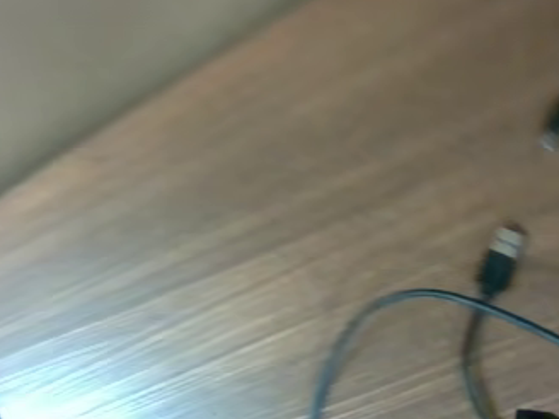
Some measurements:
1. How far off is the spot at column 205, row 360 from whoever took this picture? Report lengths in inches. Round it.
About 13 in.
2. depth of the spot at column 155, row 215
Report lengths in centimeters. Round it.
About 35 cm.
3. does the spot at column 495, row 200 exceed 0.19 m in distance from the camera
Yes.
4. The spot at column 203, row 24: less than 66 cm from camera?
Yes.
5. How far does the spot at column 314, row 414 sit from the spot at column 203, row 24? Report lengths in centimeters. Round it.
About 24 cm.
